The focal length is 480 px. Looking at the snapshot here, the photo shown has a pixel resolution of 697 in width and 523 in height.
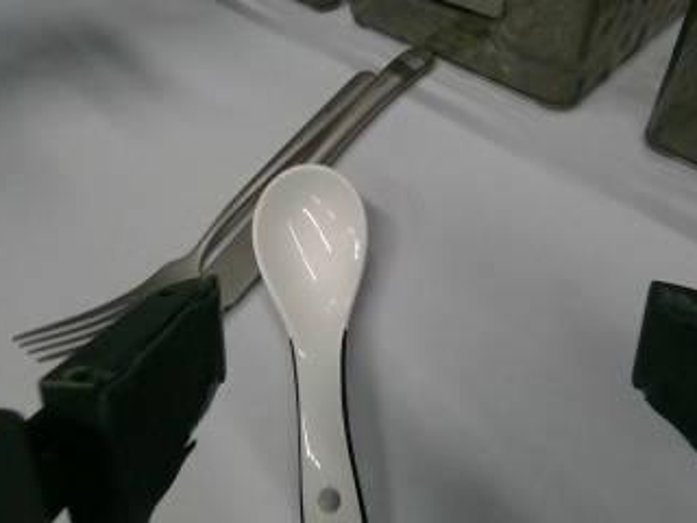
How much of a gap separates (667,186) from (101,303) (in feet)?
0.732

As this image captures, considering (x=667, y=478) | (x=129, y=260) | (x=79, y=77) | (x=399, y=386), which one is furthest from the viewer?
(x=79, y=77)

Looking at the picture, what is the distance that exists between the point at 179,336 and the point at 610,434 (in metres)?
0.116

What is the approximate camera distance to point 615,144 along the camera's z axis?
0.600 ft

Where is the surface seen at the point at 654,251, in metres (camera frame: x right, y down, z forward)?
(0.104, -0.003, 0.153)

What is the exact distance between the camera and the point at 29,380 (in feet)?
0.598

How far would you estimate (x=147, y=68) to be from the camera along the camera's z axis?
301mm

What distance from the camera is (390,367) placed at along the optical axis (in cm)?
15.2

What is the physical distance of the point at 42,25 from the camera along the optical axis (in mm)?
371

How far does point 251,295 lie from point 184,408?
10.6cm

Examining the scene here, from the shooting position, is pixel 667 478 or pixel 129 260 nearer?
pixel 667 478

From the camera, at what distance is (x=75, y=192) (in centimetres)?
24.3

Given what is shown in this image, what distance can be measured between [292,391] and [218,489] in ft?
0.115

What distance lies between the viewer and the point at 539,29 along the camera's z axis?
0.599 feet

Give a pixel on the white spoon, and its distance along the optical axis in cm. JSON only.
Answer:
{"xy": [310, 247], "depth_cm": 17.1}

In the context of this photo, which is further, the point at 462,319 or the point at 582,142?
the point at 582,142

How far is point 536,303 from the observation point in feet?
0.501

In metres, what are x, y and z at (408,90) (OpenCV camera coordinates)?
(0.030, -0.084, 0.232)
